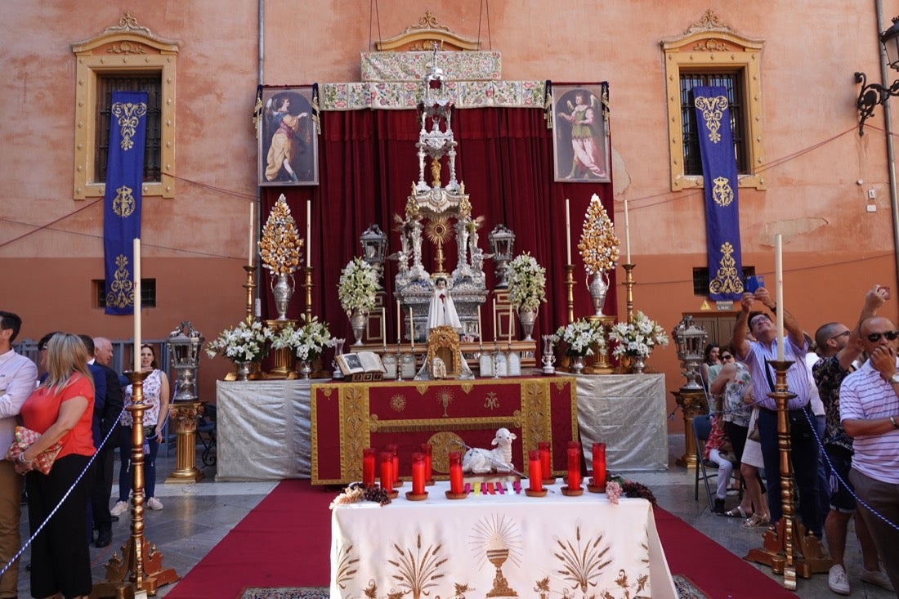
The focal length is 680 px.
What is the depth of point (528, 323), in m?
7.844
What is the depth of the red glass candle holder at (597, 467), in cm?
338.9
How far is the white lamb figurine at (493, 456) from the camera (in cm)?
409.0
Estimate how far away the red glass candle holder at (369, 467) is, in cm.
344.9
